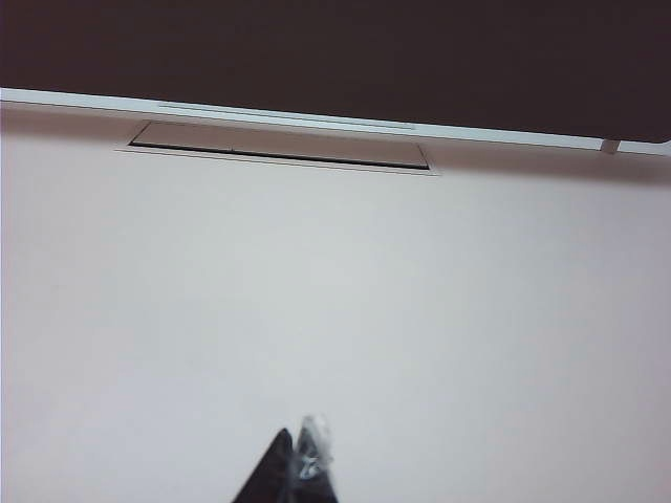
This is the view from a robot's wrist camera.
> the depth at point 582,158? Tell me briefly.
Roughly 70.8 cm from the viewpoint.
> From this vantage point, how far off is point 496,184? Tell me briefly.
Estimated at 59.1 cm.
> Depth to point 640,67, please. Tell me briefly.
Approximately 66.5 cm.
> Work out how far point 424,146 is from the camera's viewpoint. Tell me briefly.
The depth is 68.6 cm.
